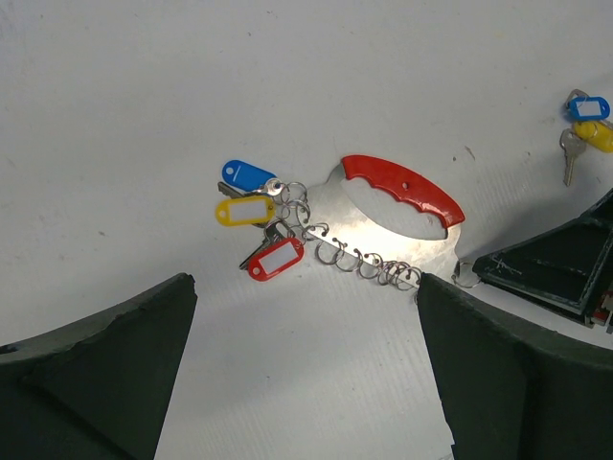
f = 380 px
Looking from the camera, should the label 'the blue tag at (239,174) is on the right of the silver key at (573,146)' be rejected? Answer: yes
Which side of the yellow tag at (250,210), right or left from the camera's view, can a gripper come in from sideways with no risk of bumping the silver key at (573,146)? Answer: left
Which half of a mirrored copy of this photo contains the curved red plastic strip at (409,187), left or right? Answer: left
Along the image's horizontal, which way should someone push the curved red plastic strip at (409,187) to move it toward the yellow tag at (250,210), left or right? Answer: left
